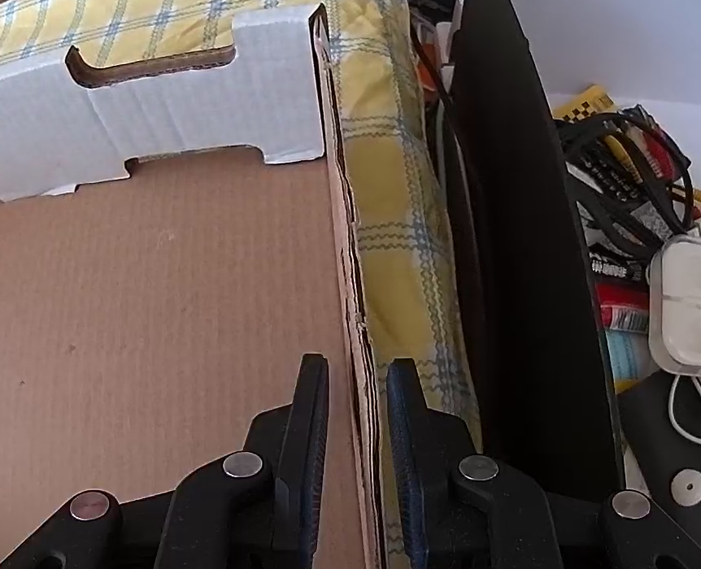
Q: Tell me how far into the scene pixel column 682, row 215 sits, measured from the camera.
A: It's about 22.7 centimeters away.
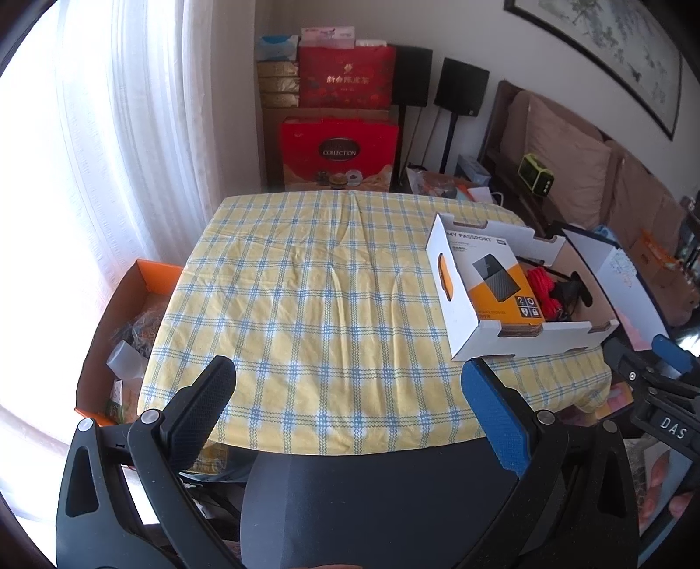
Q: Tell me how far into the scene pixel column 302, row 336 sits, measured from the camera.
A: It's about 26.0 centimeters away.
